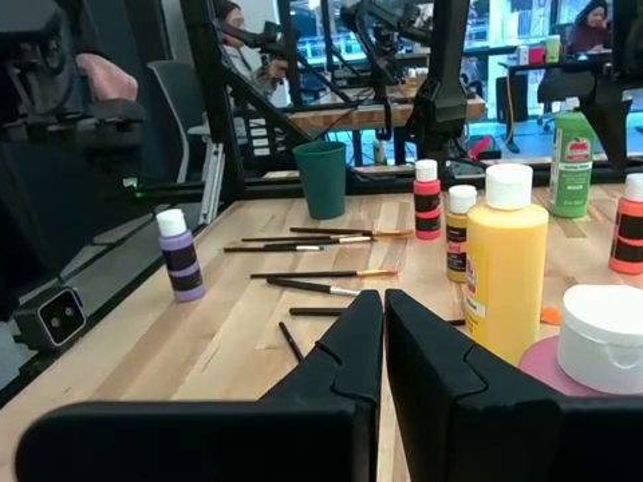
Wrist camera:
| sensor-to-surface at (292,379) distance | 6.5 cm. |
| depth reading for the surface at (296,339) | 40.5 cm. |
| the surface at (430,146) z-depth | 70.8 cm. |
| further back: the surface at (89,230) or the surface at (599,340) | The surface at (89,230). |
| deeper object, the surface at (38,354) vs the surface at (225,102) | The surface at (225,102). |
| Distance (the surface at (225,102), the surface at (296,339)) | 49.0 cm. |
